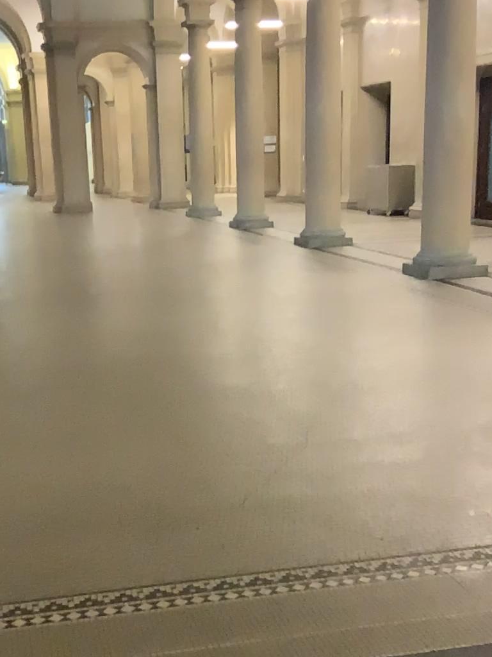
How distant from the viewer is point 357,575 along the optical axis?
3679 mm

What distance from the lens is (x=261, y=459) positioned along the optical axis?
495cm

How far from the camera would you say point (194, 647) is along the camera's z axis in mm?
3148

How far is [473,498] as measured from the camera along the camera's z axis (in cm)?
442

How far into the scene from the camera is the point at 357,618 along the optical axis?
3329 millimetres

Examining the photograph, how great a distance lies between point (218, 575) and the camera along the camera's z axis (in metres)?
3.70

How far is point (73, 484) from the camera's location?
4.65m

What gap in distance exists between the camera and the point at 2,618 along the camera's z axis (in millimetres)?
3366
